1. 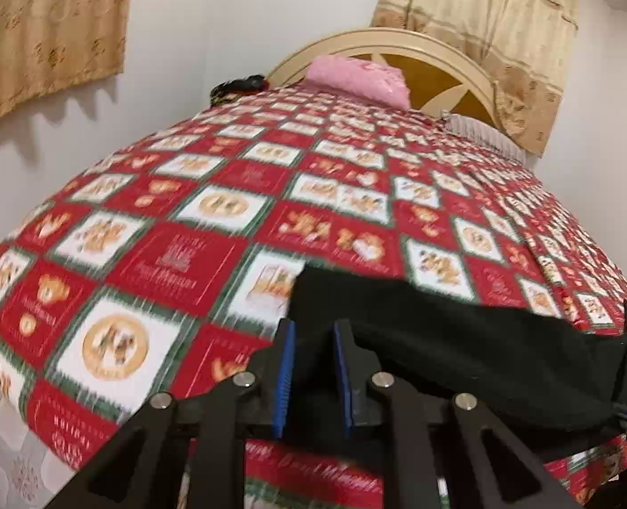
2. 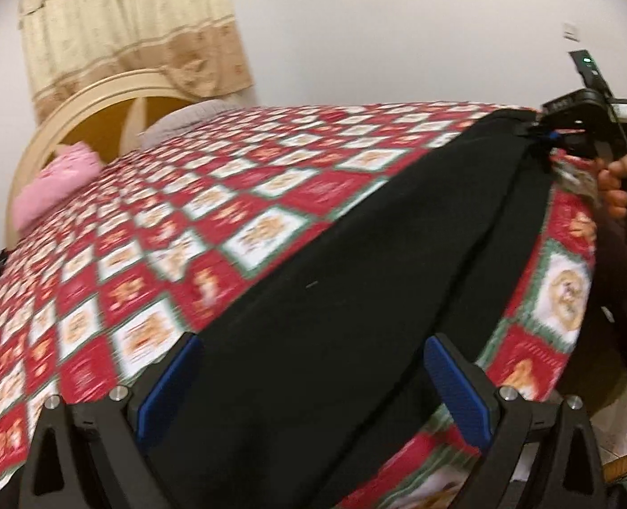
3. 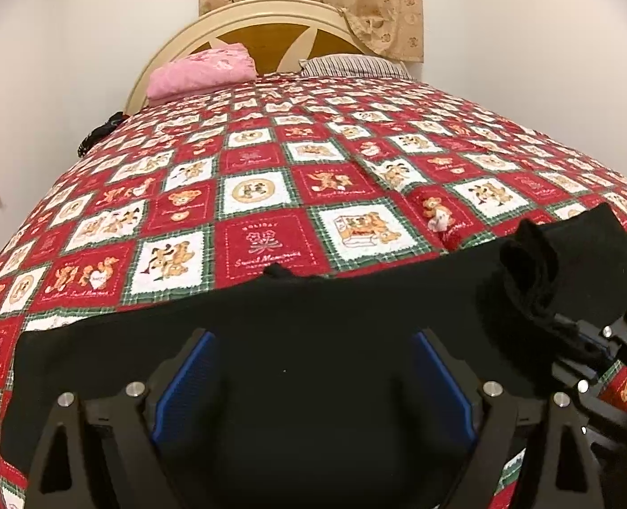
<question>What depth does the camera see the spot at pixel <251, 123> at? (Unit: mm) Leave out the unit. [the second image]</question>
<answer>918</answer>
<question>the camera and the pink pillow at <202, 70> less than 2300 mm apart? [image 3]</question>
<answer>yep</answer>
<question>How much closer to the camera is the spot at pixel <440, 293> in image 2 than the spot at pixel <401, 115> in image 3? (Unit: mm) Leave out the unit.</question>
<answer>406</answer>
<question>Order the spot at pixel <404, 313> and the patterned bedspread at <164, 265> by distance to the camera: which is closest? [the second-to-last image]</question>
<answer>spot at pixel <404, 313></answer>
